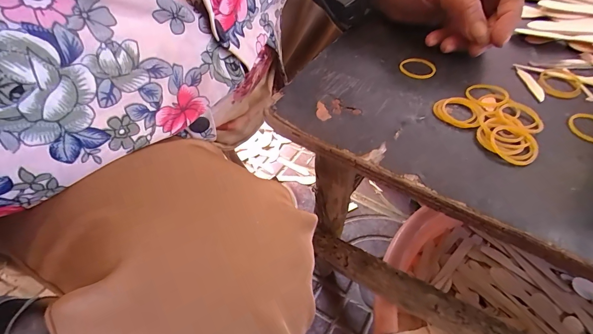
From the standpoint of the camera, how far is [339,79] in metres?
0.252

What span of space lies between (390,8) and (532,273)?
1.408 ft

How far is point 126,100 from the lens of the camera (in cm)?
16.2

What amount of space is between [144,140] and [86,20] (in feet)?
0.211

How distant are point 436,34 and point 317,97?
0.128 meters

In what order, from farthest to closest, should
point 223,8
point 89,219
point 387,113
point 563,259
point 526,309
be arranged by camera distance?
1. point 526,309
2. point 387,113
3. point 223,8
4. point 563,259
5. point 89,219

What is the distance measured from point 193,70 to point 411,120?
15.3cm

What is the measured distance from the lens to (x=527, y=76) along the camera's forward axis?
0.837 ft

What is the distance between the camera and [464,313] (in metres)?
0.315

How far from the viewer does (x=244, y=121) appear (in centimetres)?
31.2

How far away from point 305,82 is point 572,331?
0.475 m

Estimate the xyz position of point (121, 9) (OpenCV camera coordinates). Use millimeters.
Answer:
(-86, -77, 150)

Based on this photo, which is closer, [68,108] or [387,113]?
[68,108]

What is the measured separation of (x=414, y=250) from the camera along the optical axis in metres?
0.486

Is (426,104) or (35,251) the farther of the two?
(426,104)

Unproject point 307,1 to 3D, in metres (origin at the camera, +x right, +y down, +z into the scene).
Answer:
(0.015, -0.228, 0.424)

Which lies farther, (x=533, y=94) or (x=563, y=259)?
(x=533, y=94)

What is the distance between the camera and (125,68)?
159 millimetres

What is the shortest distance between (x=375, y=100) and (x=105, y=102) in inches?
7.04

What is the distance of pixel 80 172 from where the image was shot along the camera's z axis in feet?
0.544

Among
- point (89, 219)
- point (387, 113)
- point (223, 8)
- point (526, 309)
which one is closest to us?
point (89, 219)

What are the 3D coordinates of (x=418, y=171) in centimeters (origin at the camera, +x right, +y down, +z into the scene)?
(7.6, 0.3, 19.2)

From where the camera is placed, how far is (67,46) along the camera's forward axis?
0.133 meters
